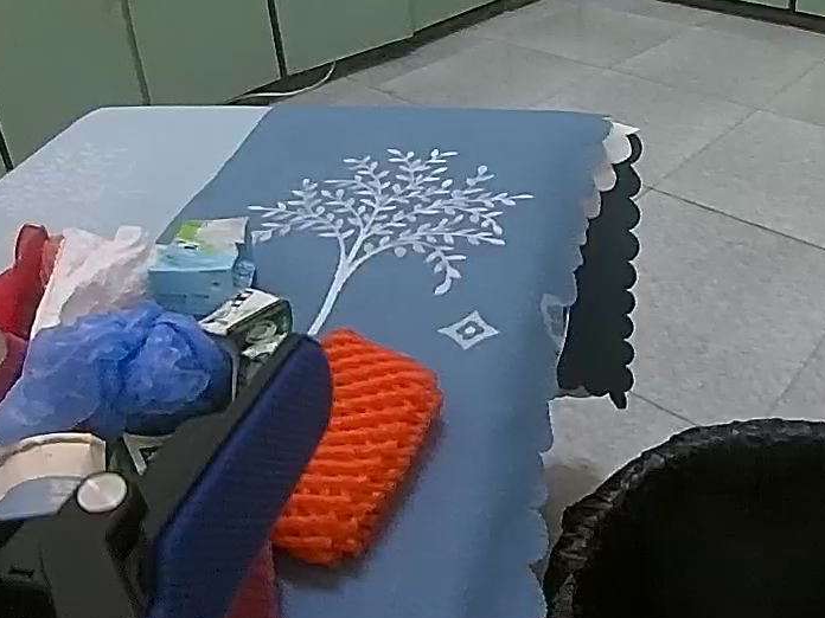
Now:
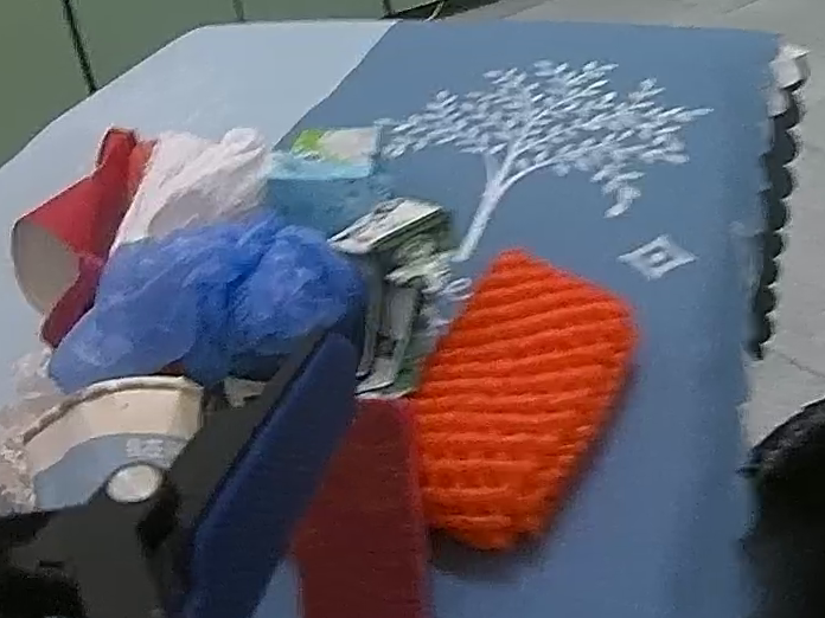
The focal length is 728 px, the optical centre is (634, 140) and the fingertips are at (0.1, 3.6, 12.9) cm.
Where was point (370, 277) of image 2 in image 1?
[229, 353]
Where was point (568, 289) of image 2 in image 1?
[382, 361]
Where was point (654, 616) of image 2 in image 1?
out of view
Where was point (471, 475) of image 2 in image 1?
[301, 506]
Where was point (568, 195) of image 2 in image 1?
[404, 275]
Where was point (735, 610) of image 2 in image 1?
out of view
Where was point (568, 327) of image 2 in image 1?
[380, 392]
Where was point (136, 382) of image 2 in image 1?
[57, 437]
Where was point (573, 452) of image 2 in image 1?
[381, 490]
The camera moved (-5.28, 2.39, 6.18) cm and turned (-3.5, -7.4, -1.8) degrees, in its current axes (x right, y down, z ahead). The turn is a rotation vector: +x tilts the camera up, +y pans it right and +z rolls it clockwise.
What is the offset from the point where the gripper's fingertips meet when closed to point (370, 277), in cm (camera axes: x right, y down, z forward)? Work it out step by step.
In image 1: (229, 353)
Lens distortion: too large to triangulate
Estimated depth ≈ 24.6 cm
Right of the camera ≈ -9.5 cm
Down from the camera ≈ 4.9 cm
Offset = (right, down, depth) - fingertips = (-9.5, 4.9, 24.6) - (0.1, 3.6, 12.9) = (-9.6, 1.3, 11.7) cm
If I closed now, would that point be between the fingertips? no
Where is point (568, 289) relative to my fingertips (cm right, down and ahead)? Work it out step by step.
In image 1: (382, 361)
Lens distortion: too large to triangulate
Estimated depth ≈ 26.6 cm
Right of the camera ≈ -2.5 cm
Down from the camera ≈ 5.6 cm
Offset = (right, down, depth) - fingertips = (-2.5, 5.6, 26.6) - (0.1, 3.6, 12.9) = (-2.6, 2.0, 13.7) cm
If I closed now, would that point be between the fingertips? no
